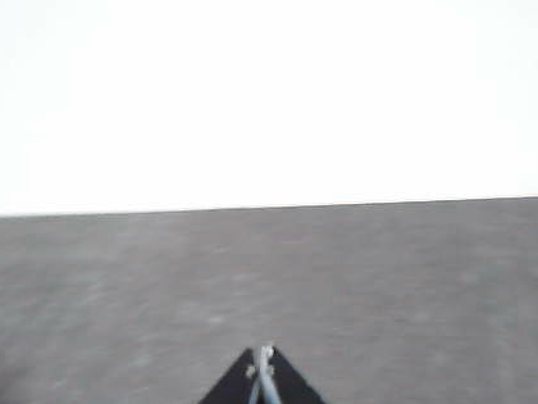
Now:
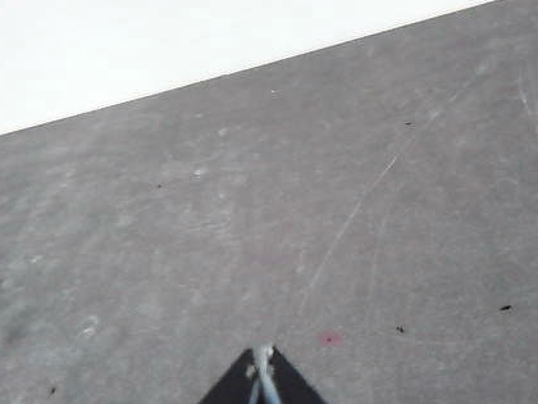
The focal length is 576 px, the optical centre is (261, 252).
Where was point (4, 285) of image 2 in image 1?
[32, 403]
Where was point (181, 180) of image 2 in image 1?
[198, 324]
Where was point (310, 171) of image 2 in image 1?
[311, 348]
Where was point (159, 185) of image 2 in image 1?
[178, 324]
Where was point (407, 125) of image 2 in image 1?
[398, 321]
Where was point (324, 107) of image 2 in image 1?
[329, 276]
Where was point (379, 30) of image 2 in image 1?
[385, 200]
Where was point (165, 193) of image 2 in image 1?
[183, 335]
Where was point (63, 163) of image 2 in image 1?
[90, 270]
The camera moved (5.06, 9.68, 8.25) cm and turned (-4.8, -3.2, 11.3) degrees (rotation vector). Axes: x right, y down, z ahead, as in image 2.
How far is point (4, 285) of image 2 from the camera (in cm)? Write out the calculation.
Same point in image 1: (32, 403)
Lens distortion: small
Without the rotation = (32, 403) rotated by (4.8, 3.2, -11.3) degrees = (100, 387)
Disparity in y = 387 - 285 = 102 px
Pixels from centre = 387 - 252 = 135 px
Depth = (focal length * move down - pixels from centre * move ahead) / disparity = (576 * 9.68 - 135 * 8.25) / 102 = (5575.68 - 1113.75) / 102 = 4461.93 / 102 = 43.7 cm
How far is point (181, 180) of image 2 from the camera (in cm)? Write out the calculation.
Same point in image 1: (198, 324)
Lens distortion: small
Without the rotation = (198, 324) rotated by (4.8, 3.2, -11.3) degrees = (241, 283)
Disparity in y = 283 - 180 = 103 px
Pixels from centre = 283 - 252 = 31 px
Depth = (focal length * move down - pixels from centre * move ahead) / disparity = (576 * 9.68 - 31 * 8.25) / 103 = (5575.68 - 255.75) / 103 = 5319.93 / 103 = 51.6 cm
